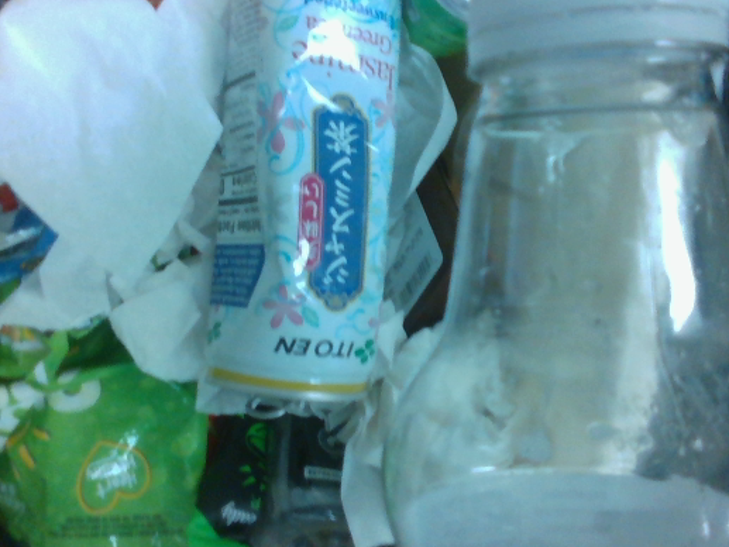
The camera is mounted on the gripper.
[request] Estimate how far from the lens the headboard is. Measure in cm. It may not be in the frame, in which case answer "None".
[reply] None
[request] Do you have the pale floral can in sight?
[reply] yes
